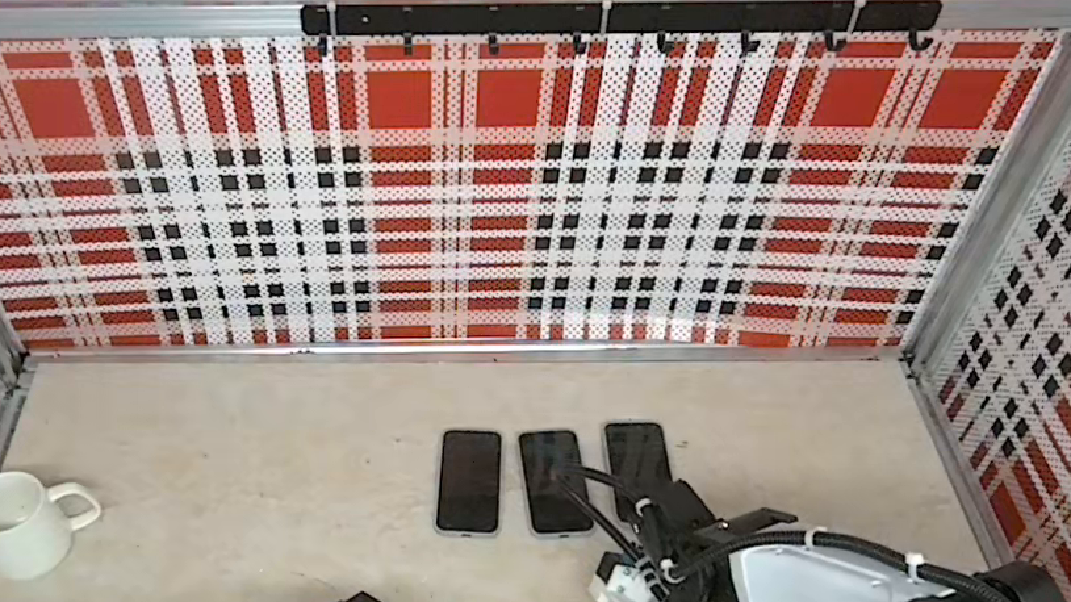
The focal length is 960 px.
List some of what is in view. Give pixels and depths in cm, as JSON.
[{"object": "black hook rail", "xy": [833, 20], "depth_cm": 89.8}, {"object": "white ceramic mug", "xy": [19, 526], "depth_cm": 97.4}]
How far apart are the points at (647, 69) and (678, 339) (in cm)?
39.4
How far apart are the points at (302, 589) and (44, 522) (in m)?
0.274
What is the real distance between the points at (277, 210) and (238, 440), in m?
0.278
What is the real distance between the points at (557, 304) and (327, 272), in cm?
30.2
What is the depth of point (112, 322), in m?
1.247
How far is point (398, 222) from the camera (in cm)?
114.2
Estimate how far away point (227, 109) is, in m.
1.015
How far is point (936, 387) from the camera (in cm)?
125.4
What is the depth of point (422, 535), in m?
1.056
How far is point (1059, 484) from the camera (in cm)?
101.2
